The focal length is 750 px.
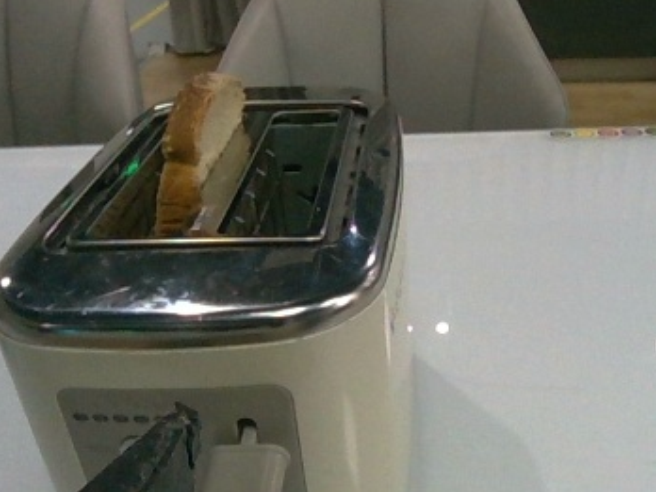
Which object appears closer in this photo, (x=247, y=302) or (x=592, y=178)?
(x=247, y=302)

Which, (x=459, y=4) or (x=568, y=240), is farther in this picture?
(x=459, y=4)

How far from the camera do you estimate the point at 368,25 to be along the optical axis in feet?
3.395

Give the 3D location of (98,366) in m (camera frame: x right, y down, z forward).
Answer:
(-0.076, 0.041, 0.262)

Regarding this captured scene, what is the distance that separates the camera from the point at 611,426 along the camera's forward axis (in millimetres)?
448

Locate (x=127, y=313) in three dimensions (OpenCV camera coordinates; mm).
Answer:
(-66, 23, 259)

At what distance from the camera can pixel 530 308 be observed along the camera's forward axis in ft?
1.843

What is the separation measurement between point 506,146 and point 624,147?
0.431 ft

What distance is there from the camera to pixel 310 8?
1023mm

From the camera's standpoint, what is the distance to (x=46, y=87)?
1.090 m

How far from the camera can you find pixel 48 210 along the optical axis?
1.094 feet

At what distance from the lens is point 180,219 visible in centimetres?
33.3

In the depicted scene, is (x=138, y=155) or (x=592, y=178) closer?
(x=138, y=155)

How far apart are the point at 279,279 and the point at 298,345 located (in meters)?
0.025

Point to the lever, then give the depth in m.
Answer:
[246, 481], 0.254 m

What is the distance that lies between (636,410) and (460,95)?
2.091 ft

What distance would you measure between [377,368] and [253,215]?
11.0cm

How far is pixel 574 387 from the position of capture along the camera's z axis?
1.585 ft
